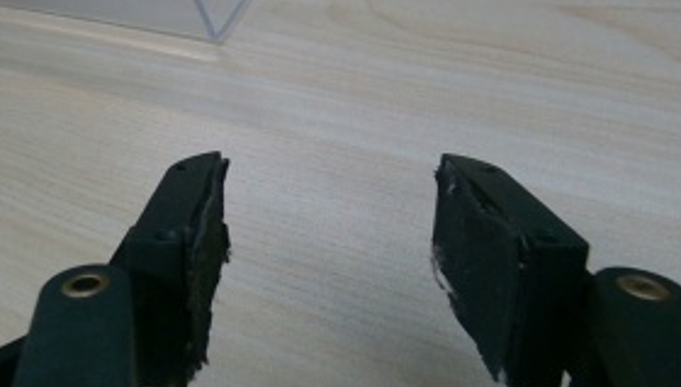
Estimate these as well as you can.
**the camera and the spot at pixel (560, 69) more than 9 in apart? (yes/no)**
No.

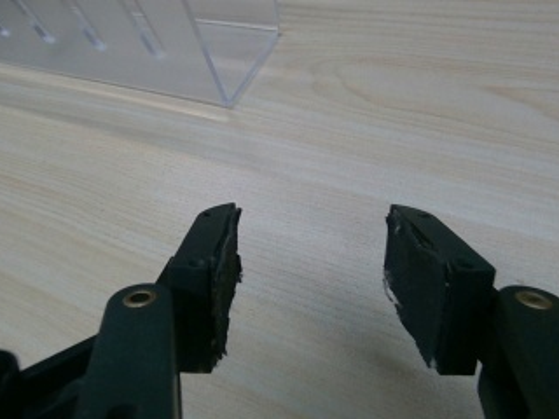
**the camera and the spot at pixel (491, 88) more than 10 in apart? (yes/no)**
No.

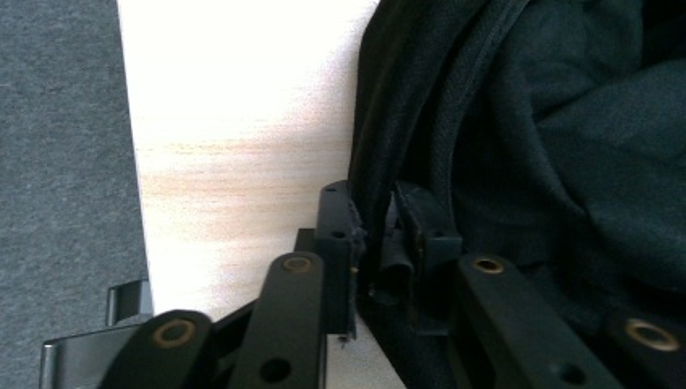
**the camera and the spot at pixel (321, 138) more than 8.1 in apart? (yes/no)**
No.

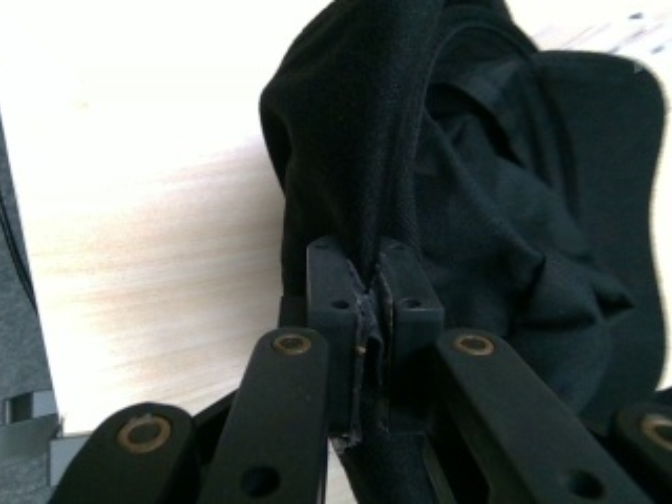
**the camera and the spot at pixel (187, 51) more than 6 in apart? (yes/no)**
Yes.

